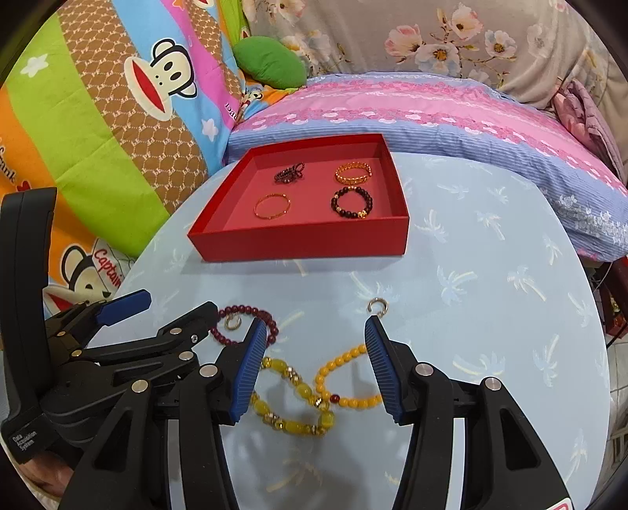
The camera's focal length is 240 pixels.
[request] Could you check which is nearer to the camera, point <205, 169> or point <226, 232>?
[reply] Looks like point <226, 232>.
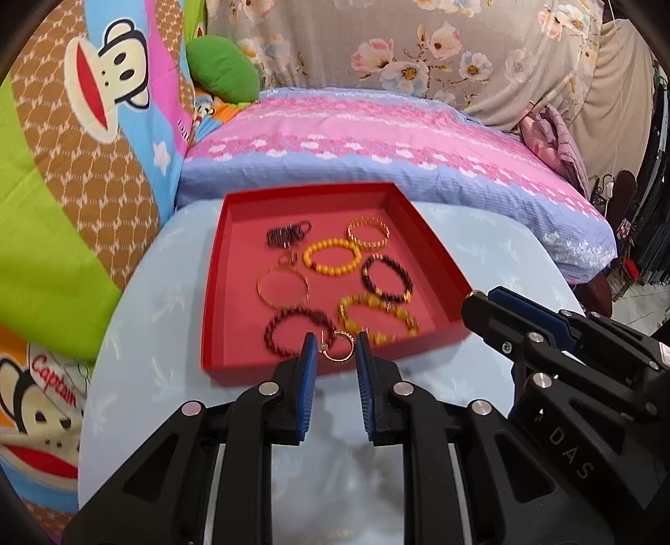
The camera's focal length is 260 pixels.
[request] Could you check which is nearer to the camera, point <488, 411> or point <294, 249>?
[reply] Looks like point <488, 411>.
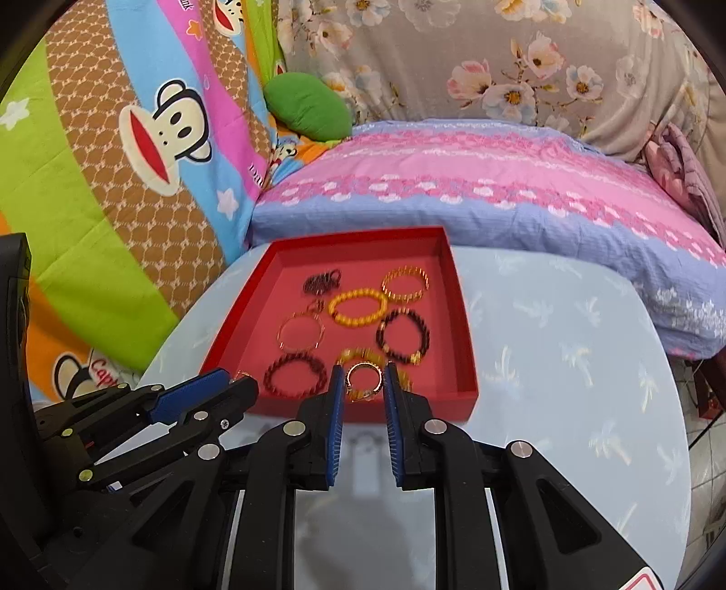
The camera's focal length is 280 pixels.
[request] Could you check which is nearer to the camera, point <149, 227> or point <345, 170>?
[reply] Looks like point <149, 227>.
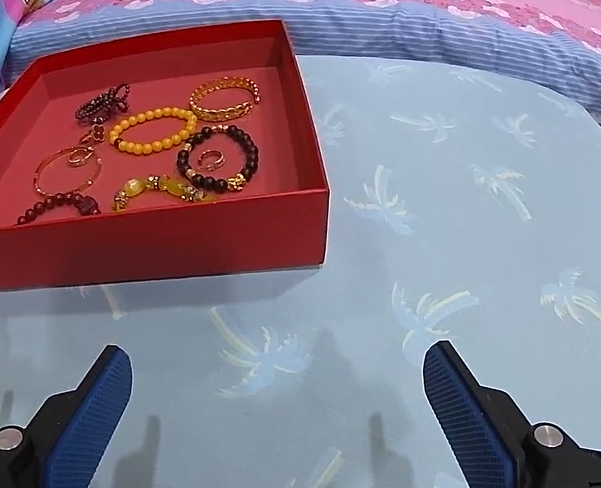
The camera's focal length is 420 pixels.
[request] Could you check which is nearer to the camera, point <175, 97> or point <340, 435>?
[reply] Looks like point <340, 435>.
